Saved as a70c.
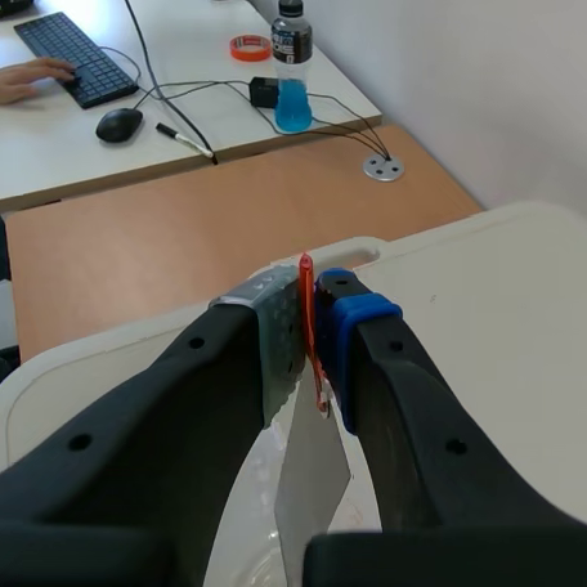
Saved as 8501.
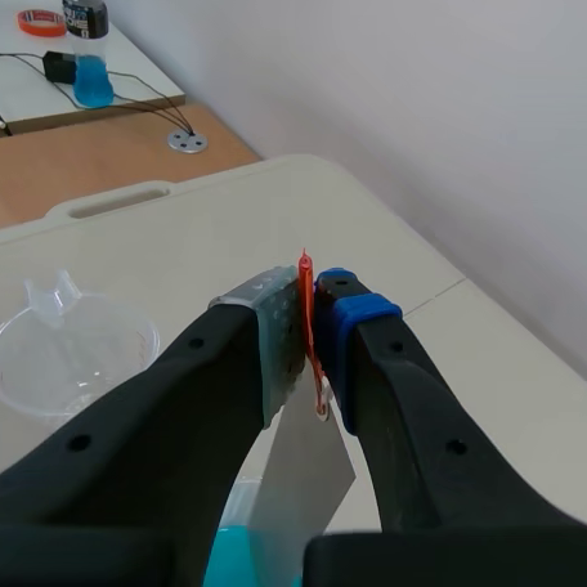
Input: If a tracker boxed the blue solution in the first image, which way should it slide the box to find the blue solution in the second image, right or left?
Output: left
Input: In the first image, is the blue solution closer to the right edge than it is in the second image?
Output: yes
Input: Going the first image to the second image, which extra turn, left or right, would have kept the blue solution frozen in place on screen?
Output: left
